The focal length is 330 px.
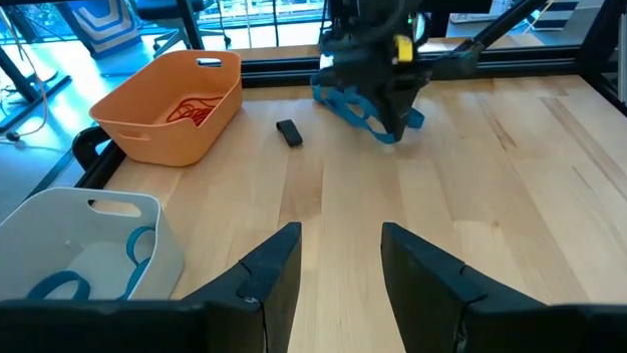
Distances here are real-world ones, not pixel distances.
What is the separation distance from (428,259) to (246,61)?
0.592m

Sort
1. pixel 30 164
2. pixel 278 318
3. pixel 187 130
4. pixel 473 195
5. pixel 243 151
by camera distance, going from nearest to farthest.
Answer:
pixel 278 318 < pixel 473 195 < pixel 187 130 < pixel 243 151 < pixel 30 164

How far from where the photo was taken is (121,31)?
293.0 centimetres

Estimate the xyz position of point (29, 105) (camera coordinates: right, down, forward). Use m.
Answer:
(-2.098, -0.522, 2.386)

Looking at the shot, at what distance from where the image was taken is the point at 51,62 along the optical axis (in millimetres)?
2899

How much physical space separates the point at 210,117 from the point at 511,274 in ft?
1.247

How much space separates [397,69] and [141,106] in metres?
0.375

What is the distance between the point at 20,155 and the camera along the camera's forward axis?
6.493 ft

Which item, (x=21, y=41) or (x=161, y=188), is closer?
(x=161, y=188)

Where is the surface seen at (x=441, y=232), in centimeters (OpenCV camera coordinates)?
(13.0, 5.7, 32.8)

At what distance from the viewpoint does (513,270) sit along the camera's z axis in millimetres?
292

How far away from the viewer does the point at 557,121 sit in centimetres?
43.9

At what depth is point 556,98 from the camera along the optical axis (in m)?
0.478

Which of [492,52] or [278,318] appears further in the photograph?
[492,52]

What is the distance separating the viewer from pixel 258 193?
0.389m

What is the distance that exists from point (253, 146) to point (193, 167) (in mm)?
85

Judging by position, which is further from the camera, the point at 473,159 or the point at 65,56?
the point at 65,56

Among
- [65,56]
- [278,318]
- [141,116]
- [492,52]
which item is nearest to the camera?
[278,318]

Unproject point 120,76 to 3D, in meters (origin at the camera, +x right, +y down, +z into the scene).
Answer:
(-1.580, -0.818, 2.652)

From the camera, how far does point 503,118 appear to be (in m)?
0.452

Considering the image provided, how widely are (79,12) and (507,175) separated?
3.444 m

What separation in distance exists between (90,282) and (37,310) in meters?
0.349

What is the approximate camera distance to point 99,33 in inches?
111.68
